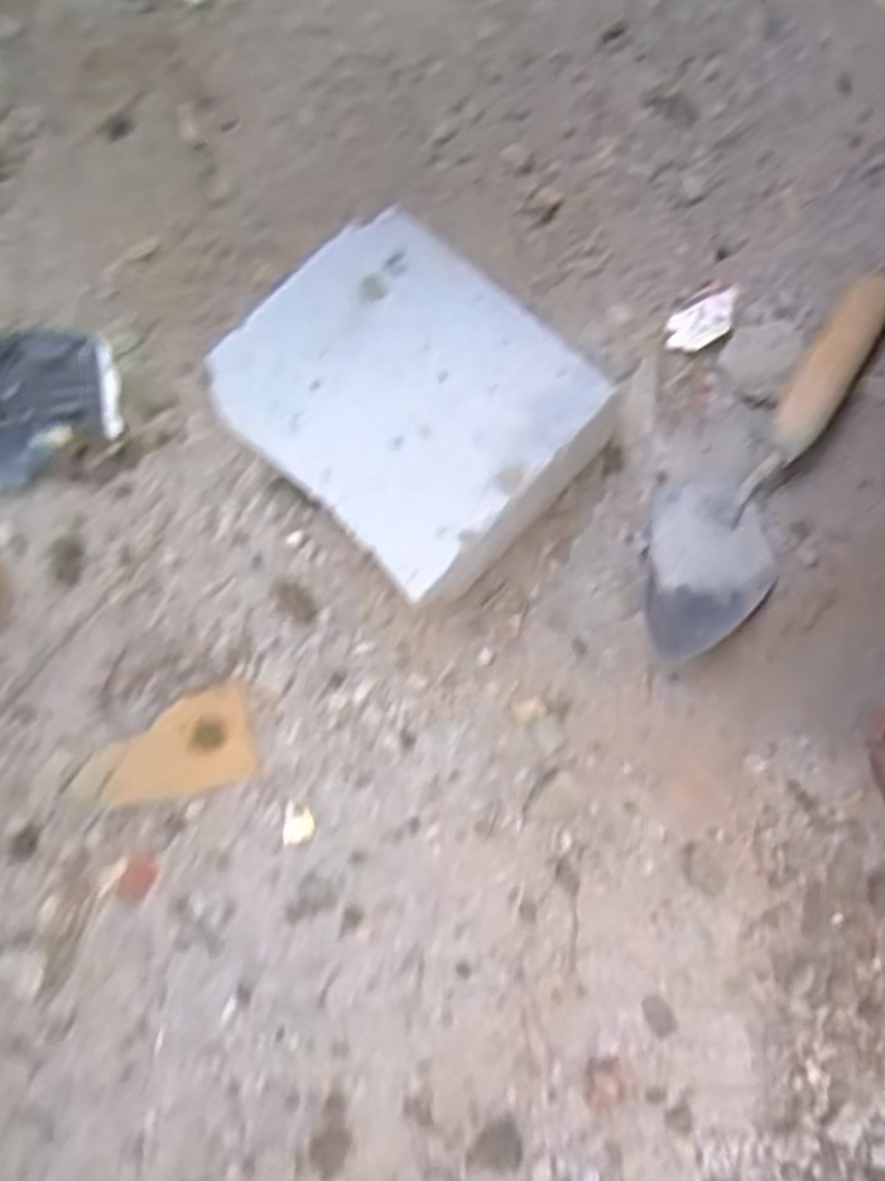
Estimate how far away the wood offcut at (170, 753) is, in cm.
53.3
